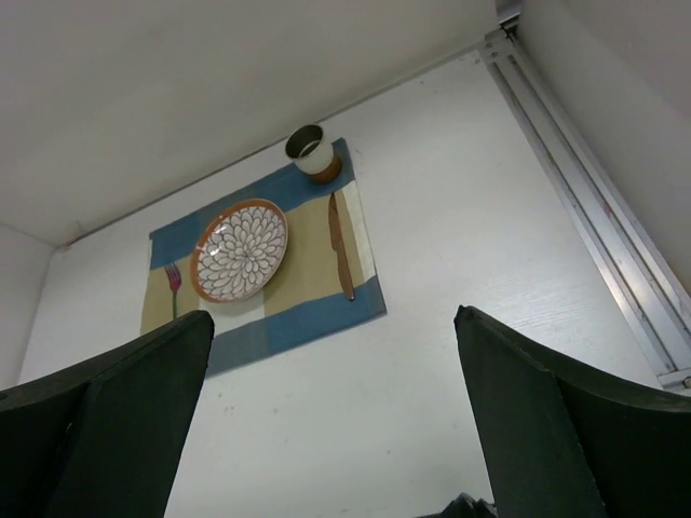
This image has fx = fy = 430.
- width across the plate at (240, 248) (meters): 0.206
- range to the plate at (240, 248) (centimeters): 77.7
